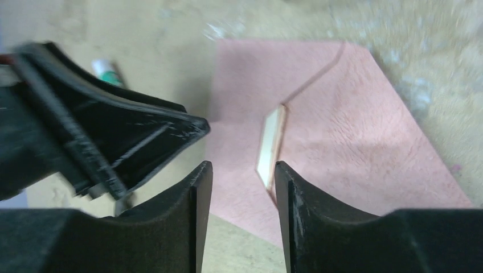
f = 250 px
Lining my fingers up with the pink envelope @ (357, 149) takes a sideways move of 0.08 metres to the right.
